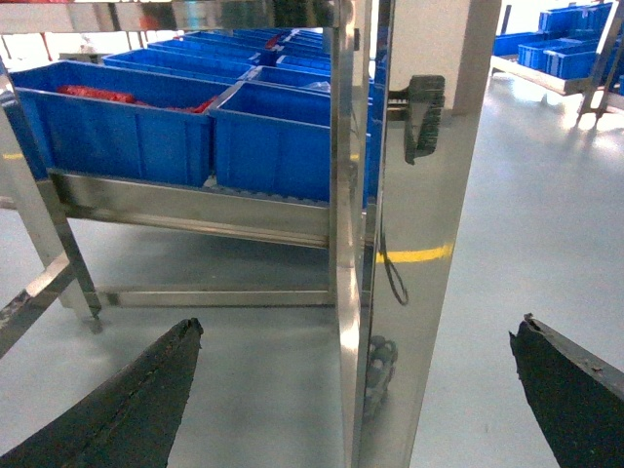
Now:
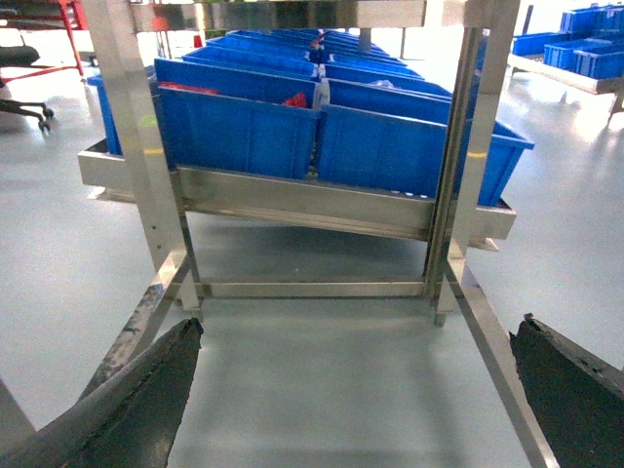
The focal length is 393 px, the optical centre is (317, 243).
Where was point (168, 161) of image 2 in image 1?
[32, 166]
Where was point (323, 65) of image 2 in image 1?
[260, 67]
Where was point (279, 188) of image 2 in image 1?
[171, 195]
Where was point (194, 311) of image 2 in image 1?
[91, 321]
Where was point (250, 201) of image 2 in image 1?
[143, 208]
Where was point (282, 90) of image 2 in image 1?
[198, 93]
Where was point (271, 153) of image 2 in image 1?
[164, 159]
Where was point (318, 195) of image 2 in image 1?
[212, 202]
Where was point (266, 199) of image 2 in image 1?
[160, 206]
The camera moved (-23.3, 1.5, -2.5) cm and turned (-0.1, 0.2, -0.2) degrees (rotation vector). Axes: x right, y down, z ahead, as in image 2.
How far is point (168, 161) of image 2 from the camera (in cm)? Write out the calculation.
Match in image 1: (32, 166)
Lens distortion: small
Without the rotation = (32, 166) rotated by (0.1, -0.2, 0.2) degrees = (30, 164)
Shift in x = 30 - 168 = -138 px
Pixels from centre = 30 - 317 = -287 px
Depth = (focal length * move right - pixels from centre * move ahead) / shift = (393 * (-23.3) - (-287) * (-2.5)) / (-138) = (-9156.9 - 717.5) / (-138) = -9874.4 / (-138) = 71.6 cm
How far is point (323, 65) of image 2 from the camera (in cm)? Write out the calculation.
Match in image 1: (260, 67)
Lens distortion: small
Without the rotation = (260, 67) rotated by (0.1, -0.2, 0.2) degrees = (259, 66)
Shift in x = 259 - 323 = -64 px
Pixels from centre = 259 - 317 = -58 px
Depth = (focal length * move right - pixels from centre * move ahead) / shift = (393 * (-23.3) - (-58) * (-2.5)) / (-64) = (-9156.9 - 145) / (-64) = -9301.9 / (-64) = 145.3 cm
